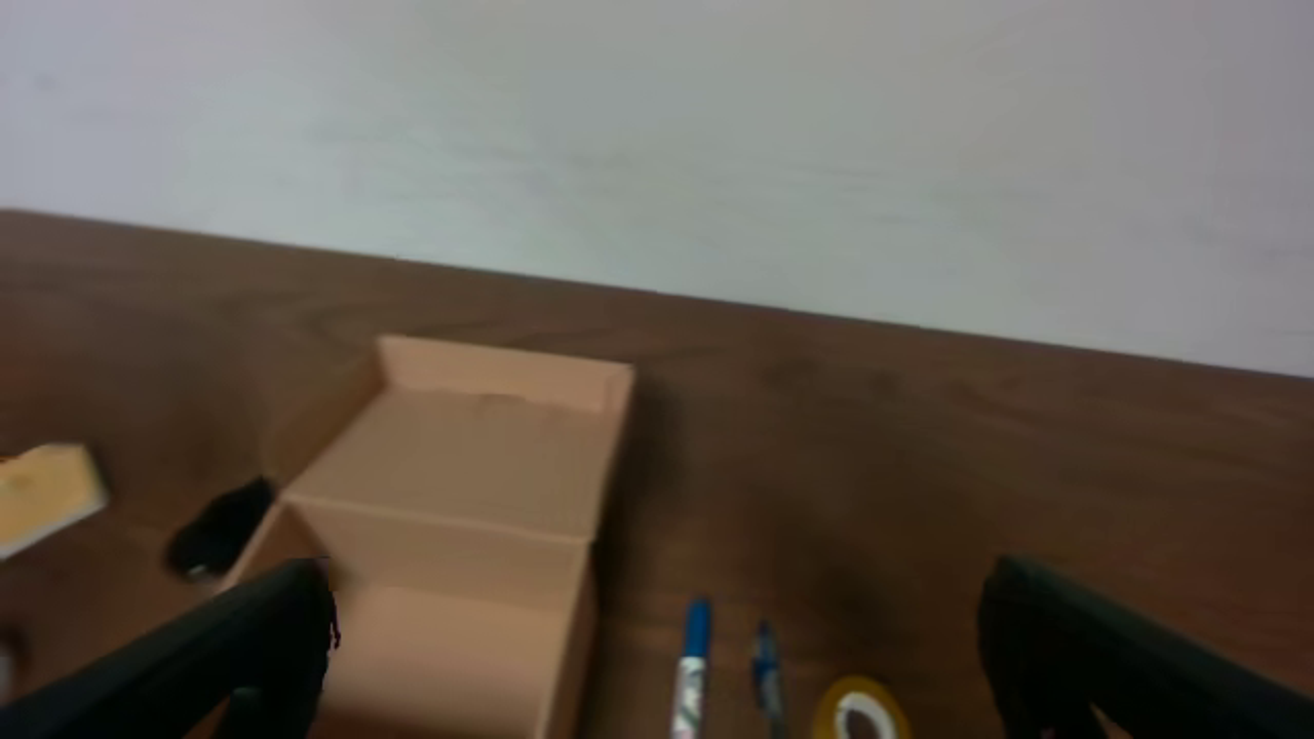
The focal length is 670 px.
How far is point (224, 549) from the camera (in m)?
0.46
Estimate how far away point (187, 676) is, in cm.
6.7
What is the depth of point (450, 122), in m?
0.58
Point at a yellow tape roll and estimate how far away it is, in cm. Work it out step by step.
Pixel: (863, 690)
Edge pixels: (818, 707), (898, 707)
Apparent size = 898 − 818 = 80 px
Actual size ≈ 4.7 cm
Distance from the camera = focal length × actual size ÷ apparent size = 670 × 4.7 ÷ 80 = 39.4 cm
